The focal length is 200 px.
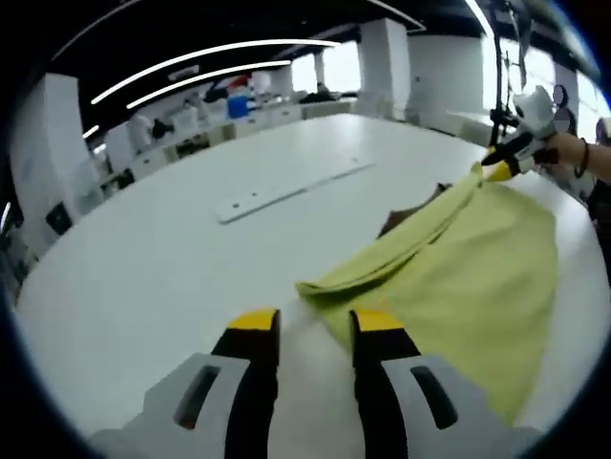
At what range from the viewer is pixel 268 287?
0.159m

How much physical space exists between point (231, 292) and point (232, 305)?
14 mm

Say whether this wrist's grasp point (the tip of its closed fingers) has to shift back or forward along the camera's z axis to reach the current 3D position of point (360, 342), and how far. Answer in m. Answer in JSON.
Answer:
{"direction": "back", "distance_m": 0.049}

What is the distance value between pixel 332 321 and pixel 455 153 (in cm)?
49.8

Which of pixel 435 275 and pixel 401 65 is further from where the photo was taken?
pixel 401 65

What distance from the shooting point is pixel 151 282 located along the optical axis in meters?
0.167

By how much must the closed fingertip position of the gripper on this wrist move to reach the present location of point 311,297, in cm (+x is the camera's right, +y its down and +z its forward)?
(0.2, 0.3, 1.8)

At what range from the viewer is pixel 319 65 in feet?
15.352

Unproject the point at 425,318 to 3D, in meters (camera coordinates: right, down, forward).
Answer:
(0.077, 0.064, 0.113)

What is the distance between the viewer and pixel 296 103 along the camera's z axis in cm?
226.6

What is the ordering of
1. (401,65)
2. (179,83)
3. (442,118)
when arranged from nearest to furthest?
(401,65)
(442,118)
(179,83)

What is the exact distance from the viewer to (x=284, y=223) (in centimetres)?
22.8

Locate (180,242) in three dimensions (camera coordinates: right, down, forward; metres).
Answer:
(-0.168, 0.022, 0.219)

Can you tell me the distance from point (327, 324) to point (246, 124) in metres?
2.143

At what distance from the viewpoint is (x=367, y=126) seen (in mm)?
642

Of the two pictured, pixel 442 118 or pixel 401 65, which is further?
pixel 442 118

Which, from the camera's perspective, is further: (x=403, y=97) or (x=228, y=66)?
(x=228, y=66)

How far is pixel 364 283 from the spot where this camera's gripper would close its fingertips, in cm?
4.2

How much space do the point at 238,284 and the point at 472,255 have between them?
21.6cm

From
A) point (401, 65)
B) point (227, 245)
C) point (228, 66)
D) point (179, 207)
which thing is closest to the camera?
point (227, 245)

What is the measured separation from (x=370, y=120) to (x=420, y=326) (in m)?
0.847

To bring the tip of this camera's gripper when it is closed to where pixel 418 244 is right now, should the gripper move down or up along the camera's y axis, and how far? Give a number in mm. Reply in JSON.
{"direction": "up", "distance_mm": 33}

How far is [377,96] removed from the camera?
2.020 meters

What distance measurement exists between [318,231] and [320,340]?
0.114m

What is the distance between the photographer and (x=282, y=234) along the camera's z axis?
8.35 inches

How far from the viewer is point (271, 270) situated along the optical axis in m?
0.174

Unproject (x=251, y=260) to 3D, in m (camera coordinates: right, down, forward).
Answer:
(-0.058, 0.034, 0.185)
